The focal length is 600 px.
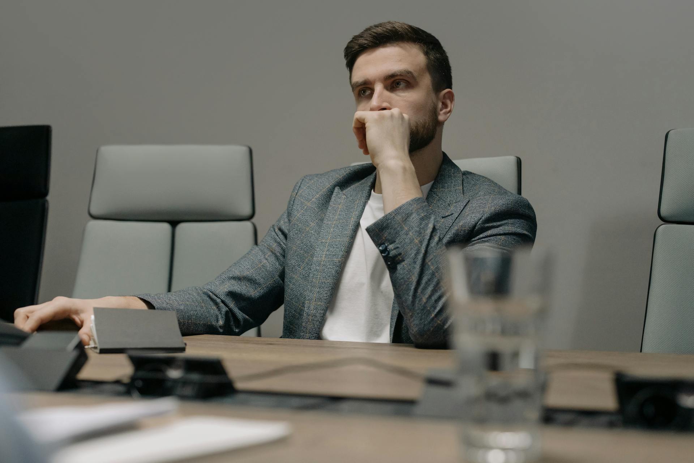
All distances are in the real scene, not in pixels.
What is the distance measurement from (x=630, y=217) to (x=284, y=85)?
4.73 ft

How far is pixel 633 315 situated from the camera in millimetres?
2197

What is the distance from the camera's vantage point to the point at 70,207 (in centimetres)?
269

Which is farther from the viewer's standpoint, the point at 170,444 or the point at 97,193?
the point at 97,193

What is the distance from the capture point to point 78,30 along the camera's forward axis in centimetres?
270

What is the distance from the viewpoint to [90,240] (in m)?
1.83

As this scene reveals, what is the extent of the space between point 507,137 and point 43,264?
2084mm

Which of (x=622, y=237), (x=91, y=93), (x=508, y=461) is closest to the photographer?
(x=508, y=461)

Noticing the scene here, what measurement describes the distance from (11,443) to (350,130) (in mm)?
2261

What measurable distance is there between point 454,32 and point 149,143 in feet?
4.49

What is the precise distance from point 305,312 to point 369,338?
150mm

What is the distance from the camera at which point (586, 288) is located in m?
2.23

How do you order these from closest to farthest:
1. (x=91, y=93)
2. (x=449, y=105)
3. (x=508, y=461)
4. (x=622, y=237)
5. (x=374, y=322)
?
(x=508, y=461) < (x=374, y=322) < (x=449, y=105) < (x=622, y=237) < (x=91, y=93)

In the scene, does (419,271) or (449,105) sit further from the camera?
(449,105)

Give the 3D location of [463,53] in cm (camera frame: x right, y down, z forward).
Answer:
(45, -69, 234)

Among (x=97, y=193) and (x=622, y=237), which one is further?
(x=622, y=237)

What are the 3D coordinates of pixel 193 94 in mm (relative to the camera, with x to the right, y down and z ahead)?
(-665, -592, 2611)

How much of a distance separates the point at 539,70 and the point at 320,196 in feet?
4.20

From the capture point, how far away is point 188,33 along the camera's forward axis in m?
2.61

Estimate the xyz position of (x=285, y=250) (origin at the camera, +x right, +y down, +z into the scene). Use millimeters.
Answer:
(-144, 44, 1398)

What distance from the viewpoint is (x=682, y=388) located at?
0.45 m

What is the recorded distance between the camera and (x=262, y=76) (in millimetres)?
2543

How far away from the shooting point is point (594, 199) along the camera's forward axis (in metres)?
2.22
